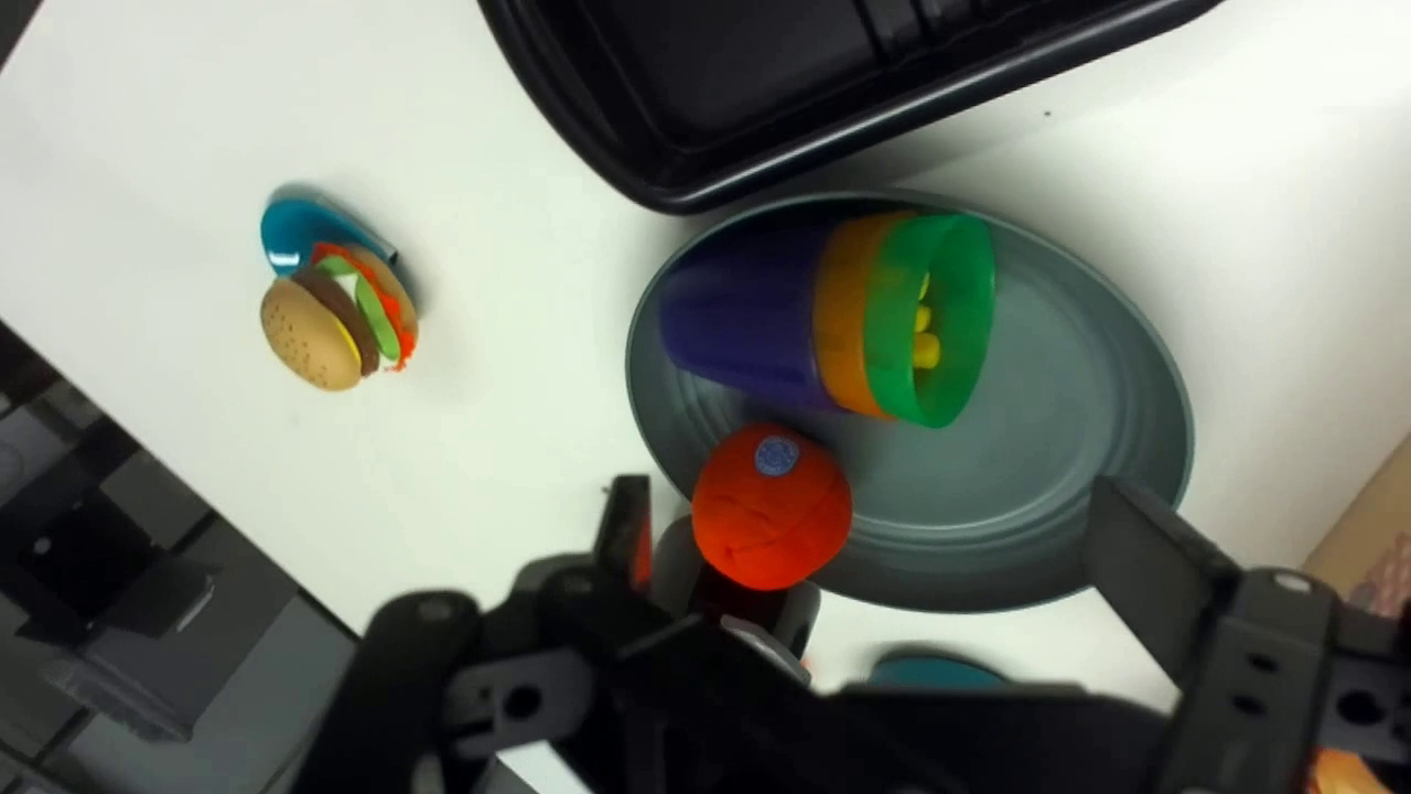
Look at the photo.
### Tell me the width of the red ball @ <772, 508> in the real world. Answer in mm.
78 millimeters, roughly.

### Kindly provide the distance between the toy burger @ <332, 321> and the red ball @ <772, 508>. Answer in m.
It comes to 0.251 meters.

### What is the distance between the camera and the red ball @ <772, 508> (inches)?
Around 15.1 inches.

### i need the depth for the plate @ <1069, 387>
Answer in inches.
Approximately 13.6 inches.

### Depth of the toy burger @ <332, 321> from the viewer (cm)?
It's roughly 42.8 centimeters from the lens.

